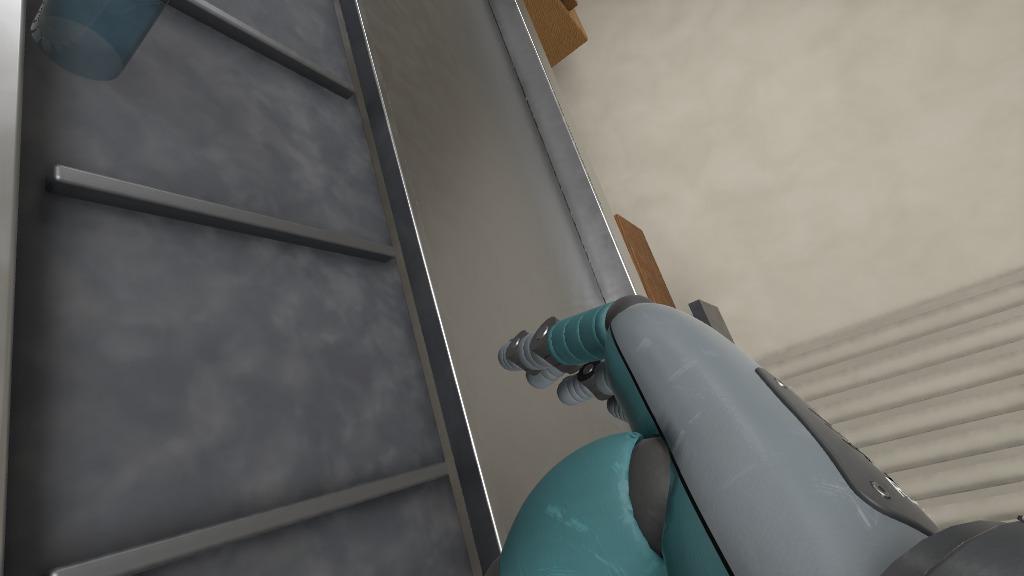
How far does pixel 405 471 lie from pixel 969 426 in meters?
2.652

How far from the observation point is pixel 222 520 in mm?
345

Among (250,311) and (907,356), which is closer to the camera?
(250,311)

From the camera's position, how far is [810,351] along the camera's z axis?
2.482 metres

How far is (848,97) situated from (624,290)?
2203 mm

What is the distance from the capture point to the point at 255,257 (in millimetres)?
459

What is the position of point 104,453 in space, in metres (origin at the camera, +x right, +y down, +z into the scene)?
(-0.260, 0.106, 0.308)

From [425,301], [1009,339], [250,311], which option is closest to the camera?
[250,311]

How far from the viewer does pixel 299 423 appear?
42.3cm

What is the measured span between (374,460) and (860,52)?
3.150 meters

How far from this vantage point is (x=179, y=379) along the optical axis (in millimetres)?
361

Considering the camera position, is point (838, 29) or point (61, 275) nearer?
point (61, 275)

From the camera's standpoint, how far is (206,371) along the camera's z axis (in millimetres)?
379

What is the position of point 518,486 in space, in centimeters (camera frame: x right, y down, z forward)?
(0.9, 26.7, 65.0)

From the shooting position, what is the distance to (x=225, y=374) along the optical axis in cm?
39.0

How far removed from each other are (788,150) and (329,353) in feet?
9.418

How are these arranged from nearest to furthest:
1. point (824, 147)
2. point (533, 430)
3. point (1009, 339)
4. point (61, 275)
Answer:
point (61, 275) < point (533, 430) < point (1009, 339) < point (824, 147)

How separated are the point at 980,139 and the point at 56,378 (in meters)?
3.186

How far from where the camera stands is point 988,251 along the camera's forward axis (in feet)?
7.081

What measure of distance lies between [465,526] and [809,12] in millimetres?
3256

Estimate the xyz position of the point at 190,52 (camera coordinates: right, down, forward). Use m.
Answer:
(-0.333, -0.244, 0.500)

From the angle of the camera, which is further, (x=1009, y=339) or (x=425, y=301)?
(x=1009, y=339)

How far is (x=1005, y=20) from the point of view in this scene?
2217 millimetres
